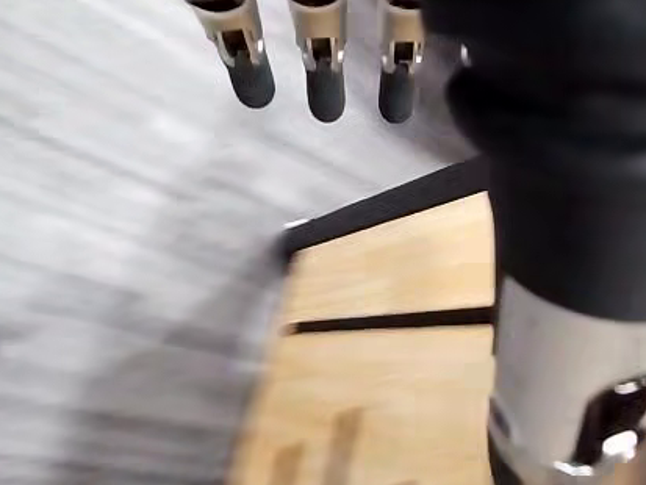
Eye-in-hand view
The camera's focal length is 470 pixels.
The depth of the spot at pixel (246, 3) is 13.8 cm.
Along the camera's viewing axis, the spot at pixel (252, 329) is 61.9 cm out.
The range from the camera to the spot at pixel (104, 93) is 60.5 cm.
Measured point to point, the spot at pixel (252, 329) and the spot at pixel (538, 285) are 56.9 cm apart.
The image puts the spot at pixel (538, 285) at a depth of 7.3 cm.
The spot at pixel (315, 210) appears at a camera distance of 70.9 cm.
The z-distance from the camera to the spot at pixel (532, 274) is 7.3 cm.
The spot at pixel (532, 274) lies at a distance from the spot at pixel (246, 3) of about 11.3 cm.
